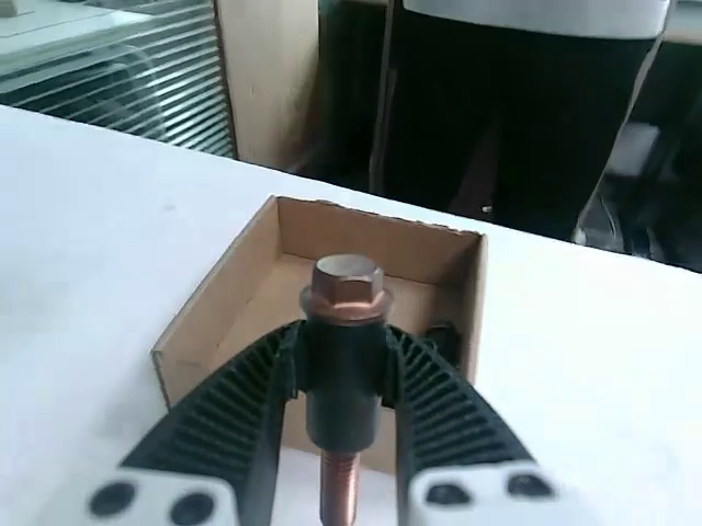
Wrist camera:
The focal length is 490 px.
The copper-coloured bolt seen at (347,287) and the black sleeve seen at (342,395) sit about 29 millimetres from each other.
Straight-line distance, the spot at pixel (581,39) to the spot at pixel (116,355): 728 millimetres.
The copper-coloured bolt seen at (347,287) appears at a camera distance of 116 millimetres.
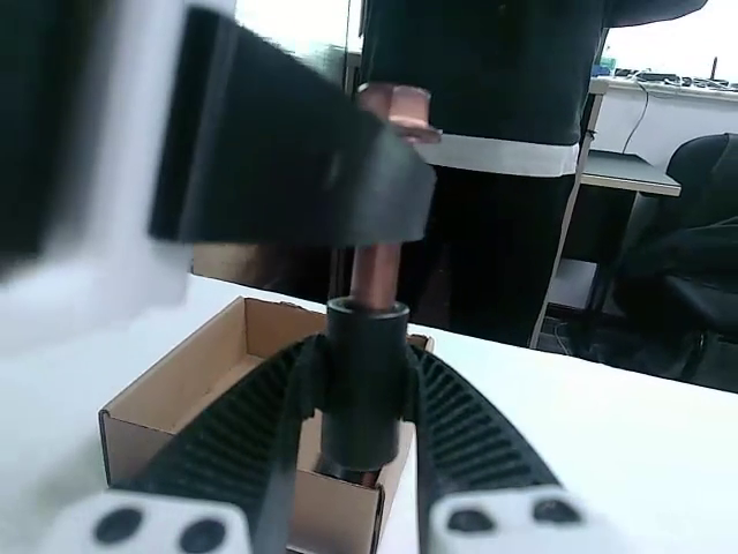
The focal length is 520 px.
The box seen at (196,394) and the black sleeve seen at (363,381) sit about 271 millimetres from each other.
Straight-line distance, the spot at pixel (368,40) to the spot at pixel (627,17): 406 millimetres.
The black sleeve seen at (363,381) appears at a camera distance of 124 millimetres.
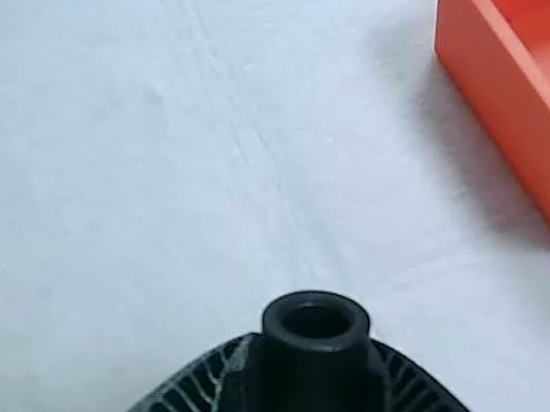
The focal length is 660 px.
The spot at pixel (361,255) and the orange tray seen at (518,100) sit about 76 millimetres from each other.
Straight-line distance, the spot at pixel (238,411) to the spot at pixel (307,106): 173 millimetres.
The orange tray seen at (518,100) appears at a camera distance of 216 millimetres.
